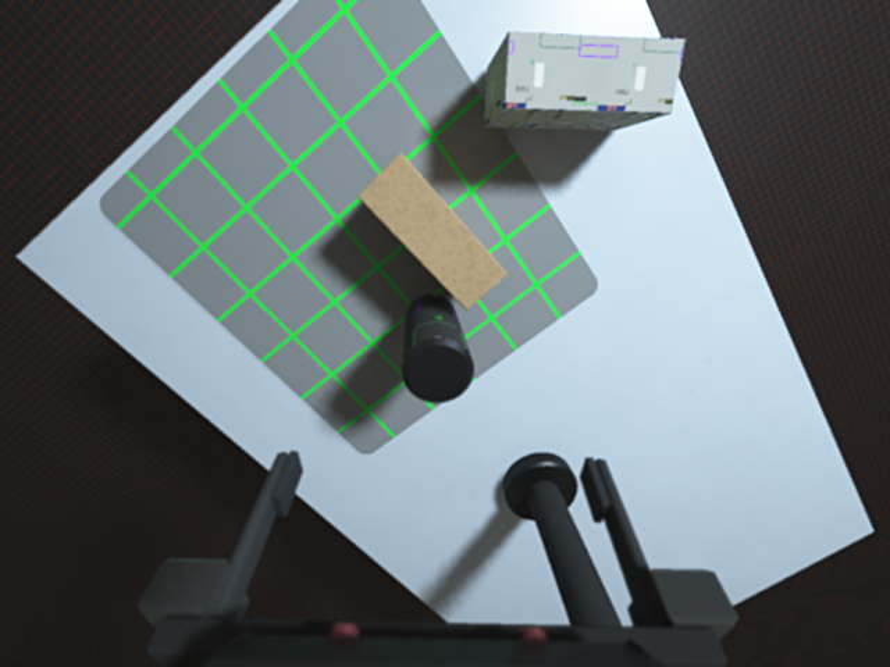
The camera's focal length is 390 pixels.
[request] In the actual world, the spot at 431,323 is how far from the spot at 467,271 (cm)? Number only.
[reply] 5.1
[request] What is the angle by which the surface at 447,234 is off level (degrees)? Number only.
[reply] 0
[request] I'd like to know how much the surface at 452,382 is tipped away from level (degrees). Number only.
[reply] 0
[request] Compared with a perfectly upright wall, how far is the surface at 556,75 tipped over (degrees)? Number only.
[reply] 90
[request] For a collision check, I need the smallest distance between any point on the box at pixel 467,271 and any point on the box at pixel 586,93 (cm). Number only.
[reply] 7.2
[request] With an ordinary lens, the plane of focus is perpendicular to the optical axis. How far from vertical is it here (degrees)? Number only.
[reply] 70
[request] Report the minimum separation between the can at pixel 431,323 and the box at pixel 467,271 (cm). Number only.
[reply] 1.4
